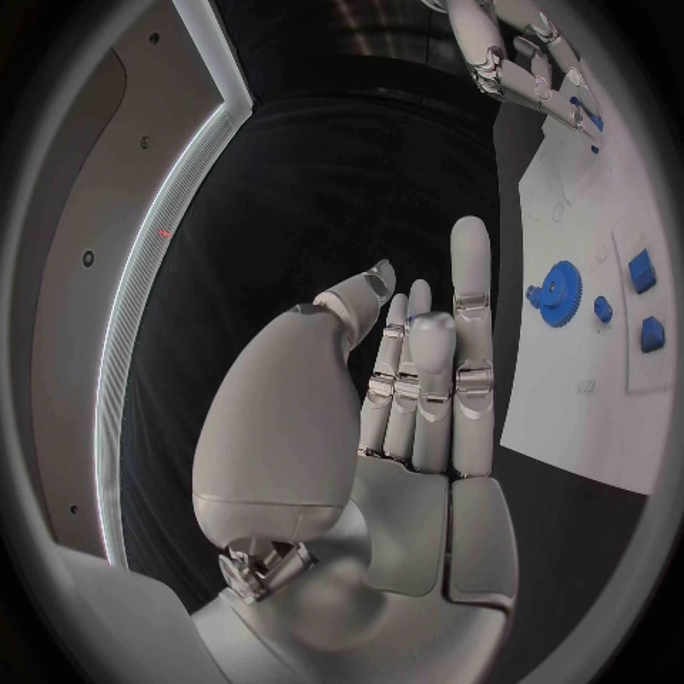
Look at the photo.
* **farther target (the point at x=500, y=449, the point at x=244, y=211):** the point at x=244, y=211
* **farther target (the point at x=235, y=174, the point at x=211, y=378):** the point at x=235, y=174
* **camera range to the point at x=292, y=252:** 66.9 cm
